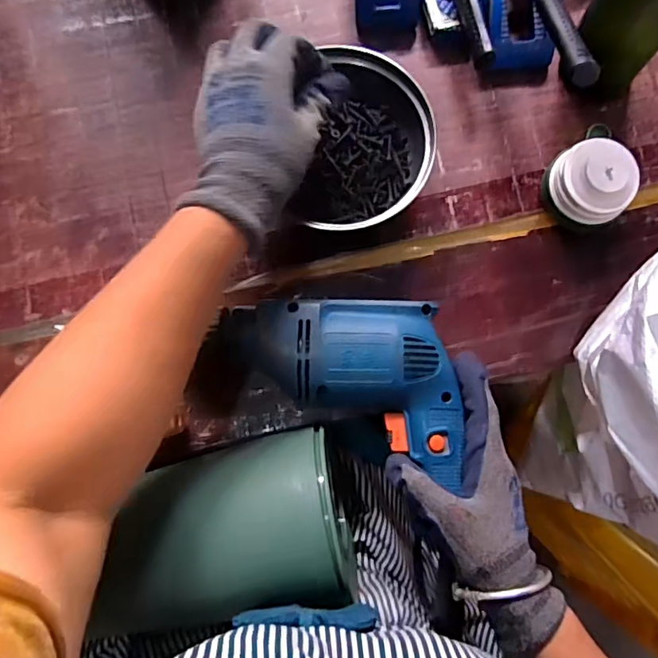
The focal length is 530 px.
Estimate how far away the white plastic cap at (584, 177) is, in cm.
45.5
